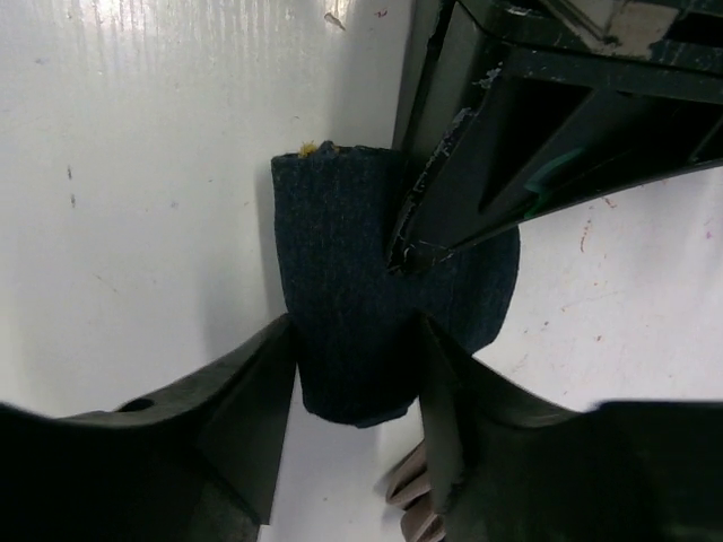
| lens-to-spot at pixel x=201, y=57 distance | 5 inches |
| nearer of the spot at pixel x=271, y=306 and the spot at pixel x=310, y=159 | The spot at pixel x=310, y=159 |
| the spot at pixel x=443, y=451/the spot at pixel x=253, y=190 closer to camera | The spot at pixel x=443, y=451 |
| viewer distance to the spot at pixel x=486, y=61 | 3 inches |
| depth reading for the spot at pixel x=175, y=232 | 5 inches |
